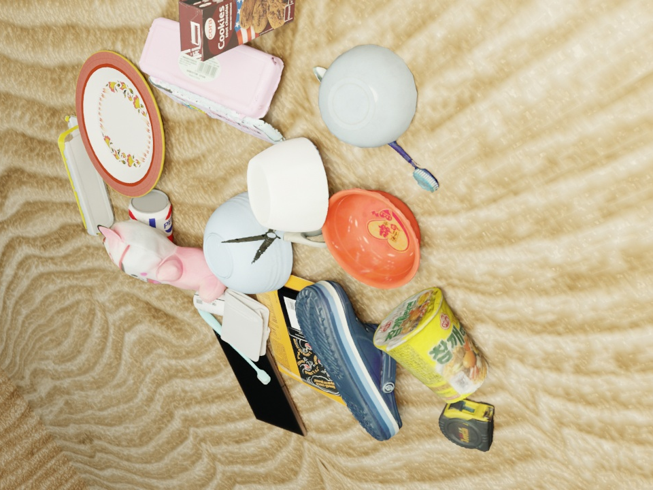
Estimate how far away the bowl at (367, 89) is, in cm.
63.8
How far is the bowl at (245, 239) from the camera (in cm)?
87.8
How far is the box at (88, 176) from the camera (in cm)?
113.9
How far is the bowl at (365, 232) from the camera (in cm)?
72.1
